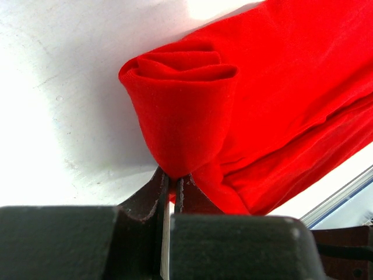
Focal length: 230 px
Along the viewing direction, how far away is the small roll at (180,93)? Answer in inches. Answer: Maybe 3.8 inches.
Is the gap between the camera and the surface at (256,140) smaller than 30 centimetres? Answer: Yes
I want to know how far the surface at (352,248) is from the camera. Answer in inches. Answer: The camera is 7.5 inches from the surface at (352,248).
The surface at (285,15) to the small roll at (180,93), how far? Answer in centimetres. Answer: My estimate is 7.9 centimetres.
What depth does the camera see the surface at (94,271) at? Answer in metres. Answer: Roughly 0.030 metres from the viewpoint.
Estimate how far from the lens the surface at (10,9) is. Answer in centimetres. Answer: Somewhere near 7.7 centimetres.
